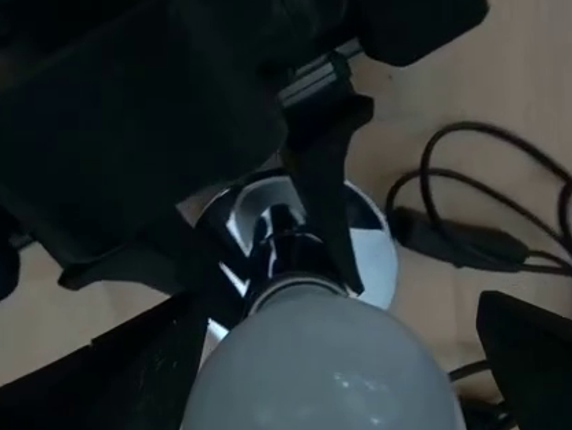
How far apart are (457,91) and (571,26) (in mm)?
58

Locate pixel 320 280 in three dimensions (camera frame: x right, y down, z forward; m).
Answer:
(0.012, 0.024, 0.160)

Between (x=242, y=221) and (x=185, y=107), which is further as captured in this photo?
(x=242, y=221)

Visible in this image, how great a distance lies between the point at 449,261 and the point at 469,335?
0.055 metres

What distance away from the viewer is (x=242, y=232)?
0.199 metres

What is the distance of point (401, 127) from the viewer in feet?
0.684

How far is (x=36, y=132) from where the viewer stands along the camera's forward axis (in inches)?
2.52

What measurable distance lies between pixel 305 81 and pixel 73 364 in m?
0.097

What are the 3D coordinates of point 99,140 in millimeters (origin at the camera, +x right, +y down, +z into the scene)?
(-28, -11, 68)

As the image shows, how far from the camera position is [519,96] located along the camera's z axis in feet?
0.672

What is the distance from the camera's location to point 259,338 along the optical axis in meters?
0.095

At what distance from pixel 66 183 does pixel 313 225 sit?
3.81 inches

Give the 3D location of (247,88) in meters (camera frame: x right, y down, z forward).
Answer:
(-0.006, -0.020, 0.072)

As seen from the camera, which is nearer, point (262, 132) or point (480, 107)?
point (262, 132)

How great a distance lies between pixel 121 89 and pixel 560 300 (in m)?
0.237

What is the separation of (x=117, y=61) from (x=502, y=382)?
0.313 feet

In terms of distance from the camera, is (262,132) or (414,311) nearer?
(262,132)

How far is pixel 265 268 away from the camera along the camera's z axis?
17.8 cm

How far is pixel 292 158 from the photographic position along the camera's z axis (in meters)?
0.137

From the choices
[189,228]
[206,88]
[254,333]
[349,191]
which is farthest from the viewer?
[349,191]

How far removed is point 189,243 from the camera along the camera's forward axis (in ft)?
0.549

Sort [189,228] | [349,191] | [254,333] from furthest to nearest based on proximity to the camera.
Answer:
[349,191]
[189,228]
[254,333]

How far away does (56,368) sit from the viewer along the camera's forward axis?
67 millimetres
